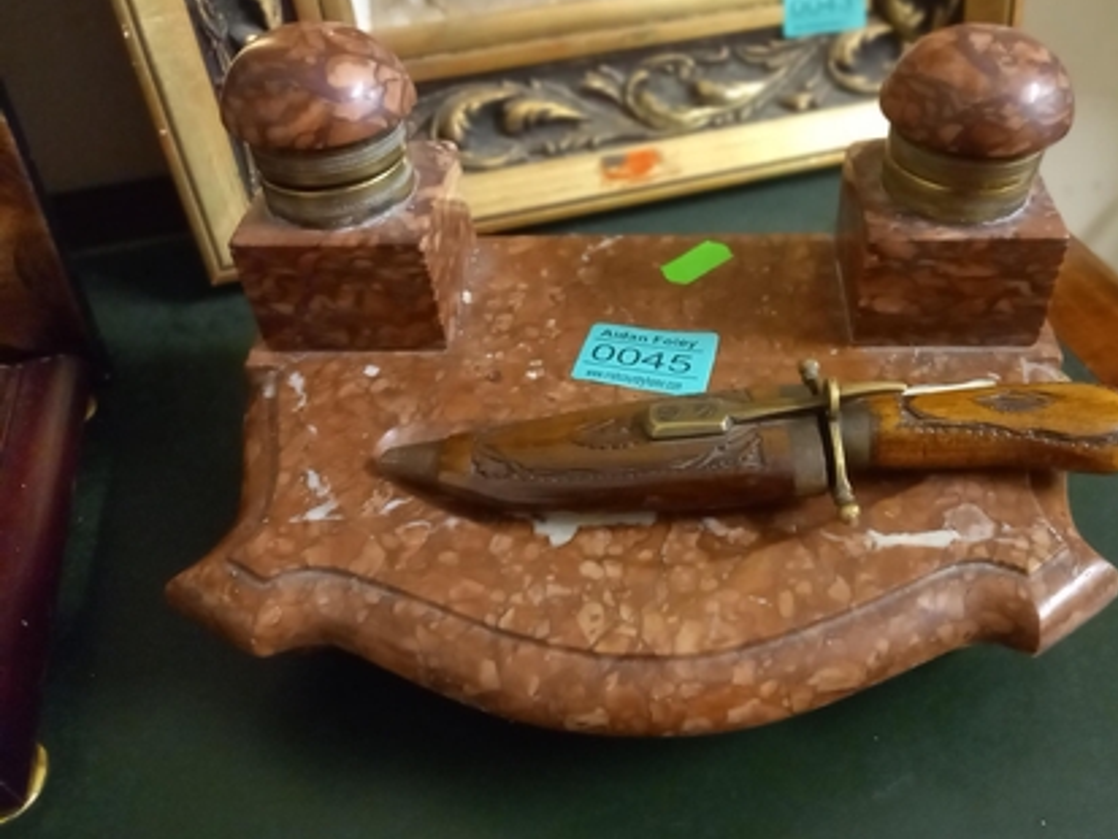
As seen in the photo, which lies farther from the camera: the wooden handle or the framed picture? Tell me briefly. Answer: The farther one is the framed picture.
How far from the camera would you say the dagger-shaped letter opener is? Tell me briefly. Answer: It's about 0.477 meters away.
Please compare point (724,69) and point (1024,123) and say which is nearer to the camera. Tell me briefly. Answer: Point (1024,123), it seems.
